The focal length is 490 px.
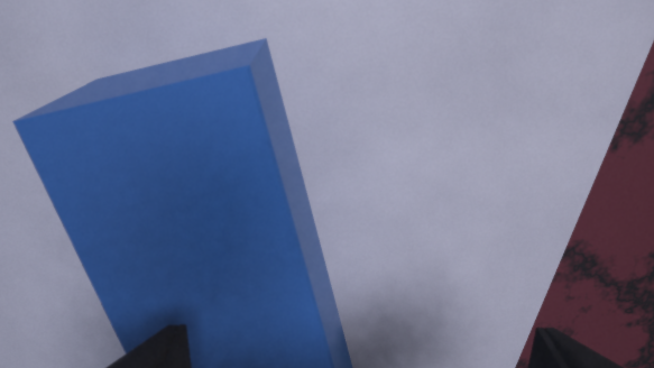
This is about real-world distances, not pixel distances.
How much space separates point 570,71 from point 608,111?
0.075 ft

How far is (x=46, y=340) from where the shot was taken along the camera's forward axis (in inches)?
8.53

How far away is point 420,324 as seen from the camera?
0.725 ft

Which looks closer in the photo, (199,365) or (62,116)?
(62,116)

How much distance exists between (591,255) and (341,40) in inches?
5.46

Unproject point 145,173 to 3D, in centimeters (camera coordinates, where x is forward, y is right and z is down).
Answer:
(12.8, -4.8, -0.3)

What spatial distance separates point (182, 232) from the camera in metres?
0.135

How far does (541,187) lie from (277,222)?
11.6cm

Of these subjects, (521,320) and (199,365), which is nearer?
(199,365)

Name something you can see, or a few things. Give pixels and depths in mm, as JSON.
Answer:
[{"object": "block", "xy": [194, 213], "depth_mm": 133}]

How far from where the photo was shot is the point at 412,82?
0.178 metres

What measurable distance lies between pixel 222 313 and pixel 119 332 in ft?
0.105

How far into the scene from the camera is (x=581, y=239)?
0.679 ft

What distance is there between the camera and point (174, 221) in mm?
134

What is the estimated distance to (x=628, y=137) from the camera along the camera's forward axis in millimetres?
190

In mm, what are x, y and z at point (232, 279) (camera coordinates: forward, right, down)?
(142, -27, 28)

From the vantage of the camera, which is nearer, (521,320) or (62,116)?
(62,116)

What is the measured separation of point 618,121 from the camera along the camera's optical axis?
0.187 metres
